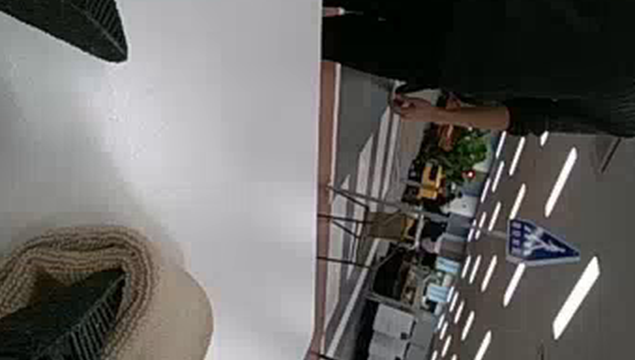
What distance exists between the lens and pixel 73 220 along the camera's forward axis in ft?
0.681

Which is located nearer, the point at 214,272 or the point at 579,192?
the point at 214,272

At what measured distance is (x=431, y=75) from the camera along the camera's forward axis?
3.798 ft

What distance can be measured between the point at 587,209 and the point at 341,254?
2.967m

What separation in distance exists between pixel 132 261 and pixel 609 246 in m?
5.184

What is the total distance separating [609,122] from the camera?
1070 millimetres

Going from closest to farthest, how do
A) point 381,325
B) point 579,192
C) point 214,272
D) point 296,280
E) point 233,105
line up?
point 233,105, point 214,272, point 296,280, point 579,192, point 381,325

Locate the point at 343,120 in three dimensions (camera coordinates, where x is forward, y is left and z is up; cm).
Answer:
(364.7, -22.8, 52.9)

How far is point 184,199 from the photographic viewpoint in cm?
29.9

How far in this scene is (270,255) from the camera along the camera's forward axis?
499 mm

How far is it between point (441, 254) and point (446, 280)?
0.490 meters

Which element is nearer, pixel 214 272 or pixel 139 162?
pixel 139 162

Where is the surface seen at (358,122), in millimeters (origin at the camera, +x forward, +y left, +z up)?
(4129, -408, 579)

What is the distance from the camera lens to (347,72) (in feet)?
11.136

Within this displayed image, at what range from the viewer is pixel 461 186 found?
832.3 cm

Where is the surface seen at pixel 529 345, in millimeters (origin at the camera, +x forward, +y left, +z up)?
(5534, -2745, -2159)

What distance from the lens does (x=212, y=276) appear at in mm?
371

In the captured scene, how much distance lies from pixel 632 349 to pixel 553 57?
378.3 centimetres

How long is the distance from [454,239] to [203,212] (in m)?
8.222

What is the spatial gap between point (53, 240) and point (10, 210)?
23 millimetres

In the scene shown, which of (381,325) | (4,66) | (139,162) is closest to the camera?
(4,66)

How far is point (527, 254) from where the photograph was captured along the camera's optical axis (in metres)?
3.123
